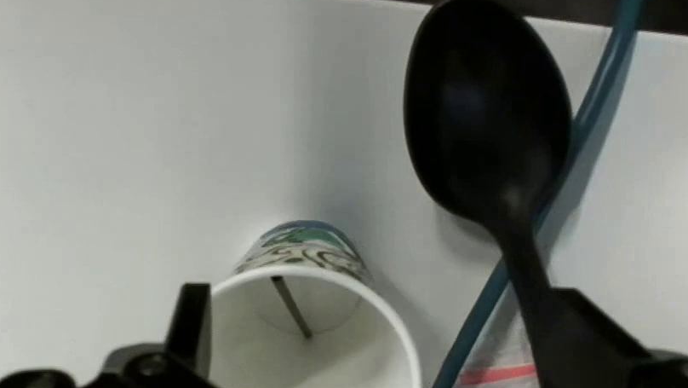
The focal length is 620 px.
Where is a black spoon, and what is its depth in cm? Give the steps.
Pixel: (485, 89)
Edge pixels: (411, 158), (559, 173)
Apparent span = sqrt((559 - 411)**2 + (173 - 158)**2) = 149 px
Actual span ~ 6.1 cm
Distance = focal length * actual span / apparent span = 620 * 6.1 / 149 = 25.4 cm
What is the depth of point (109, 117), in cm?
30.5
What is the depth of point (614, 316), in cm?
30.7
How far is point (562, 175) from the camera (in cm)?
26.3
